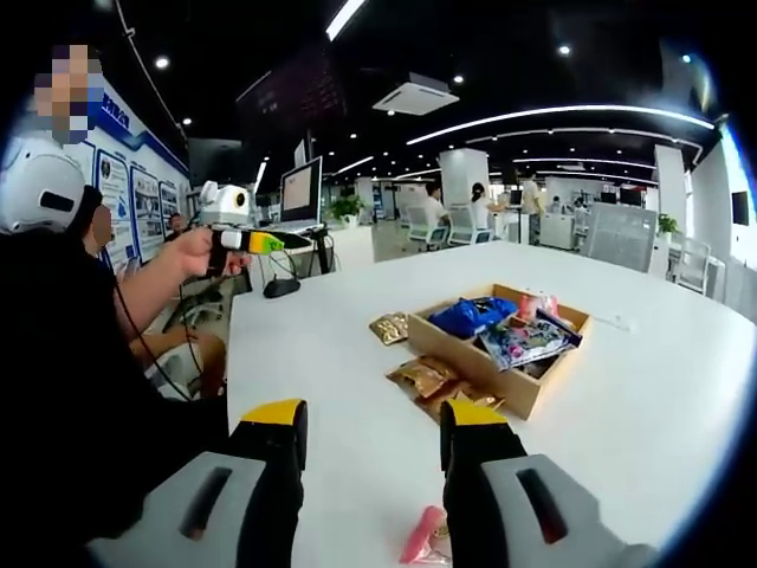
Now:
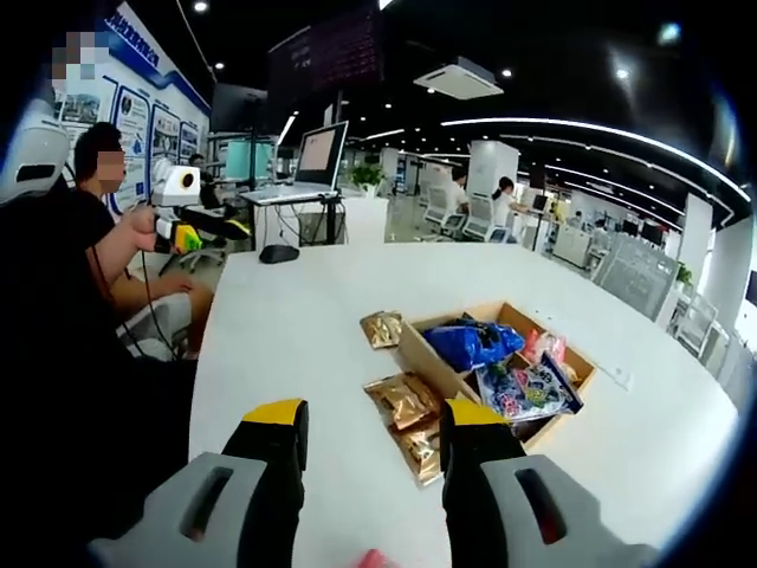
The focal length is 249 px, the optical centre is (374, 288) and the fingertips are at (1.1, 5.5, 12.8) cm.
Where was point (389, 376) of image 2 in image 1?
[405, 362]
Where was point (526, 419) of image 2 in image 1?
[533, 359]
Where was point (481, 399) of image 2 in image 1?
[490, 354]
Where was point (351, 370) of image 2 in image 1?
[369, 365]
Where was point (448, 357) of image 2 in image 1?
[454, 330]
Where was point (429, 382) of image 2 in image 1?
[442, 357]
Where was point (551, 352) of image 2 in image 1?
[544, 308]
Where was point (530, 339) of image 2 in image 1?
[522, 303]
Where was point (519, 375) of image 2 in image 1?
[519, 331]
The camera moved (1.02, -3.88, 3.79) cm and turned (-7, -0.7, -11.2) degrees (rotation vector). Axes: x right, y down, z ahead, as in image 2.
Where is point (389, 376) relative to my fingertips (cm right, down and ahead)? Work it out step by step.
Match in image 1: (405, 362)
Lens distortion: small
With the camera's turn undone = (405, 362) rotated by (7, 0.7, 11.2) degrees = (395, 335)
Parallax in y = 335 − 376 = -41 px
Pixels from centre = 335 − 288 = 47 px
Depth = (focal length × move down − pixels from centre × move ahead) ÷ parallax = (249 × (-3.88) − 47 × 3.79) ÷ (-41) = (-966.12 − 178.13) ÷ (-41) = -1144.25 ÷ (-41) = 27.9 cm
Right of the camera ≈ 1.8 cm
Down from the camera ≈ 10.3 cm
Offset = (right, down, depth) − fingertips = (1.8, 10.3, 27.9) − (1.1, 5.5, 12.8) = (0.7, 4.8, 15.1) cm
Is that point where the fingertips would close? no
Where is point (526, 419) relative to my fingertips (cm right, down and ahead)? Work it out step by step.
Match in image 1: (533, 359)
Lens distortion: too large to triangulate
Estimated depth ≈ 15.7 cm
Right of the camera ≈ 12.7 cm
Down from the camera ≈ 10.9 cm
Offset = (right, down, depth) − fingertips = (12.7, 10.9, 15.7) − (1.1, 5.5, 12.8) = (11.6, 5.4, 2.9) cm
Is that point where the fingertips would close? no
